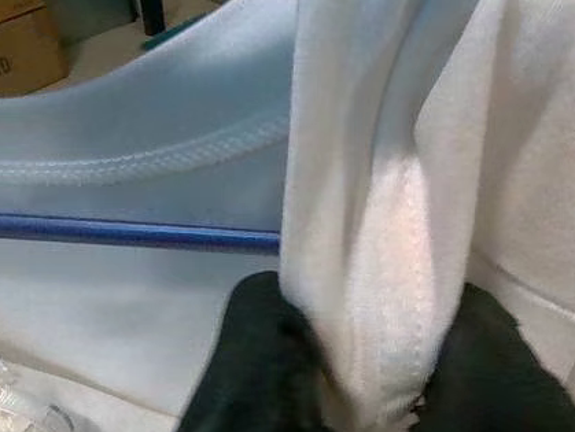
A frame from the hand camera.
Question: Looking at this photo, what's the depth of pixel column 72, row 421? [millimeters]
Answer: 172

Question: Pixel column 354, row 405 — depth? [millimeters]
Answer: 75

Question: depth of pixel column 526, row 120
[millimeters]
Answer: 81

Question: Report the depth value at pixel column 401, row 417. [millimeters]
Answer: 76

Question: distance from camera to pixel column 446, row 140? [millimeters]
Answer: 73

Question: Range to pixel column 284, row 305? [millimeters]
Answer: 74

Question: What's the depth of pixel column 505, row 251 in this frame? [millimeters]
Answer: 91

